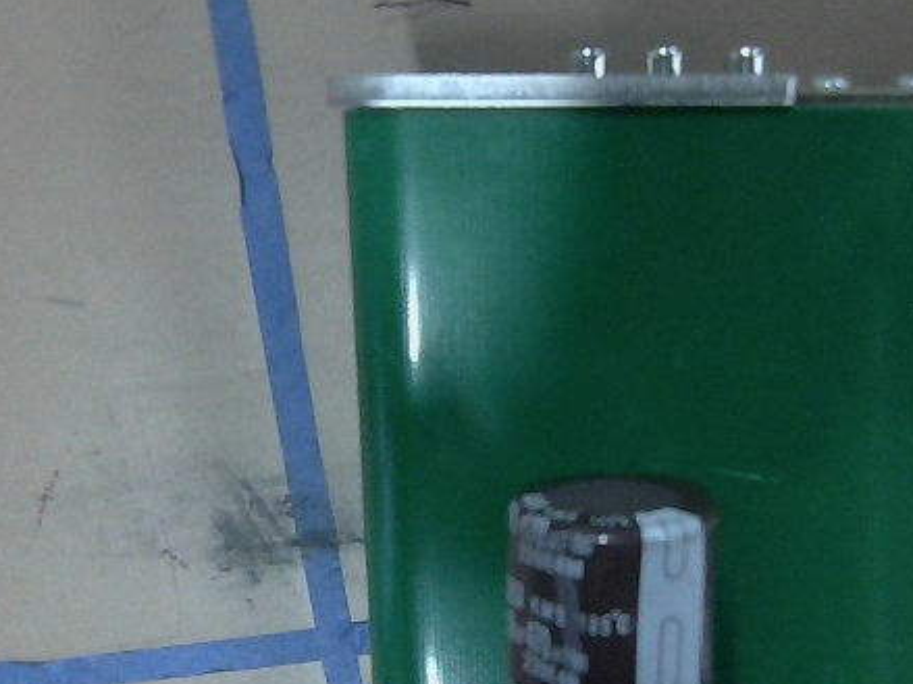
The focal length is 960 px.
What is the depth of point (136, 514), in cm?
26.0
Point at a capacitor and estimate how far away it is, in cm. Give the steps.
Pixel: (610, 585)
Edge pixels: (511, 673), (711, 679)
Size in pixels = sqrt((711 - 511)^2 + (679 - 673)^2) = 200 px
Real size ≈ 2.9 cm
Depth = focal length * real size / size in pixels = 960 * 2.9 / 200 = 13.9 cm
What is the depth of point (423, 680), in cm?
19.3
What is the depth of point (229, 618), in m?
0.27
